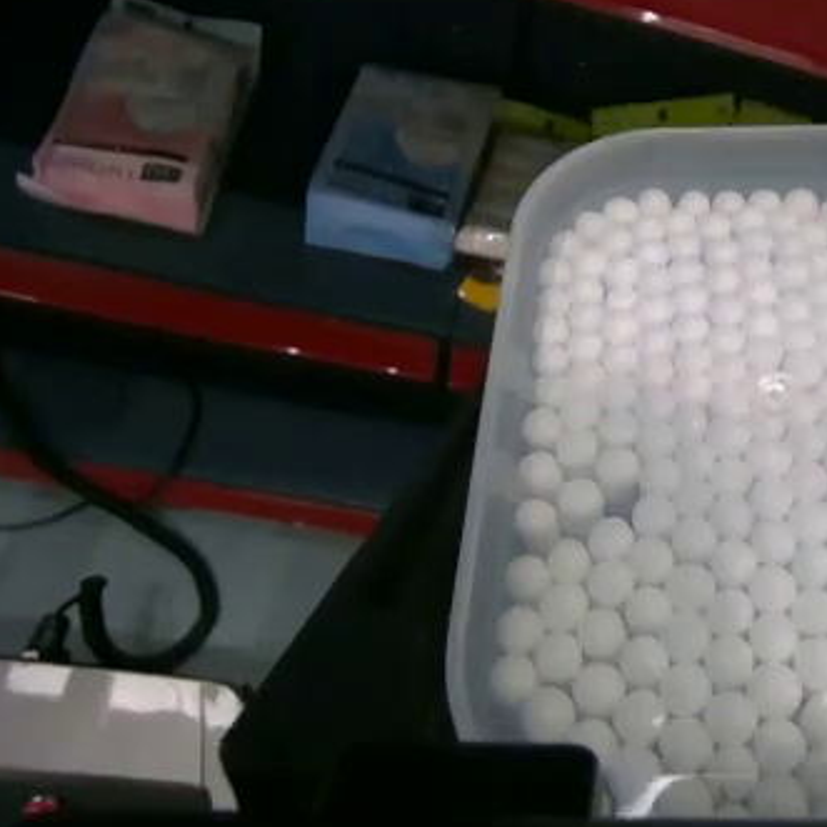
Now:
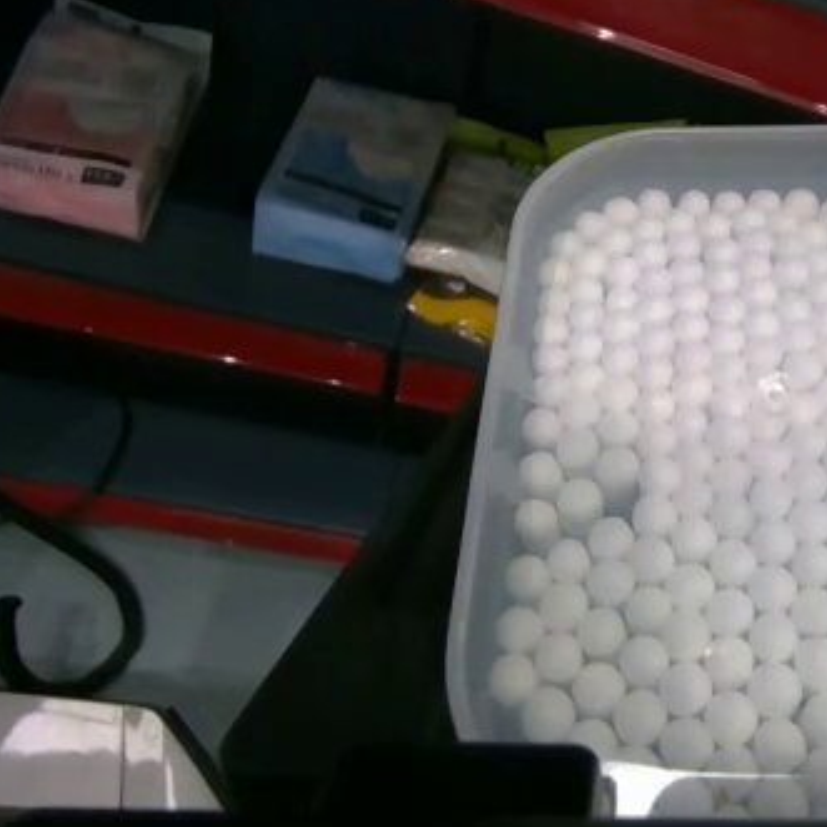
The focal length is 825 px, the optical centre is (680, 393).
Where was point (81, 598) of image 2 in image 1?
[161, 577]
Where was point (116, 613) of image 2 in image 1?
[193, 592]
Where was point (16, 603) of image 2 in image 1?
[102, 582]
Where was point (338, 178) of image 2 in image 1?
[386, 166]
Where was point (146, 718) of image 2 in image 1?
[222, 694]
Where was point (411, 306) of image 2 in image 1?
[460, 292]
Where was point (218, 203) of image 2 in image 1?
[272, 195]
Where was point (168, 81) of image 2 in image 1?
[220, 75]
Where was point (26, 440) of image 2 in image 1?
[104, 427]
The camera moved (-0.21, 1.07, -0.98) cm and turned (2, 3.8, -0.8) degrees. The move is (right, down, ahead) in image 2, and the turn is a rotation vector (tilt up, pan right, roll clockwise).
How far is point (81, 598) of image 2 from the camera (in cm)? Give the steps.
In image 1: (161, 577)
Lens distortion: small
Corrected for the turn = (161, 577) rotated by (-2, -3.8, 0.8) degrees = (73, 609)
Parallax in y = 609 - 598 = 11 px
Pixels from centre = 609 - 393 = 216 px
Depth = (focal length * move down - pixels from centre * move ahead) / parallax = (825 * 1.07 - 216 * (-0.98)) / 11 = (882.75 - (-211.68)) / 11 = 1094.43 / 11 = 99.5 cm
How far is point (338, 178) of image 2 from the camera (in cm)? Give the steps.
In image 1: (386, 166)
Lens distortion: small
Corrected for the turn = (386, 166) rotated by (-2, -3.8, 0.8) degrees = (329, 187)
Parallax in x = 329 - 338 = -9 px, too small to triangulate
Estimated depth ≈ 70.4 cm
